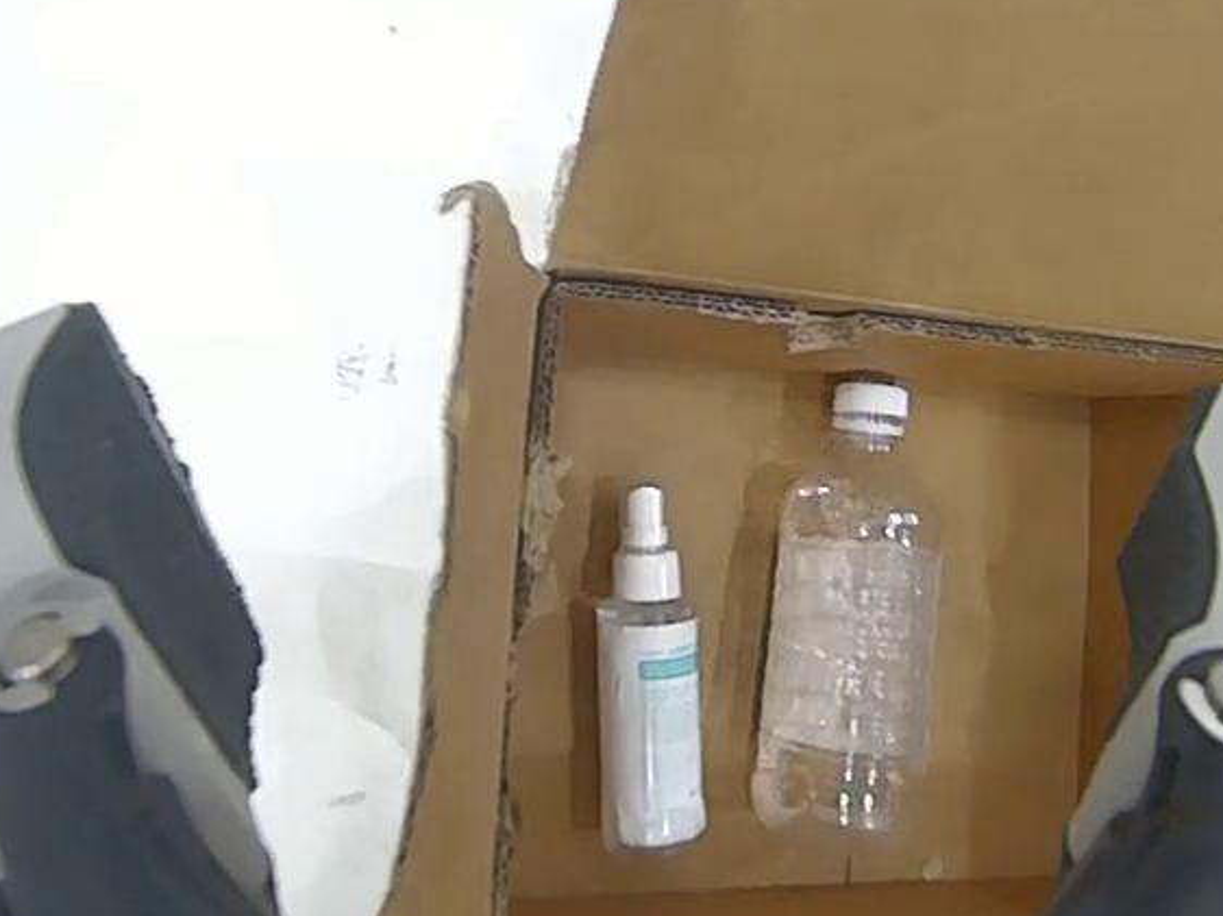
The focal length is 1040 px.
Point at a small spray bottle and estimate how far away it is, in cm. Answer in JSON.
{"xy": [653, 712], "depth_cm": 39.2}
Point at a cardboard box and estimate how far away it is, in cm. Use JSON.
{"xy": [1030, 168], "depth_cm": 25.5}
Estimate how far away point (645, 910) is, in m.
0.410
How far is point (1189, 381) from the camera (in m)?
0.385
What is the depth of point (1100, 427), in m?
0.487
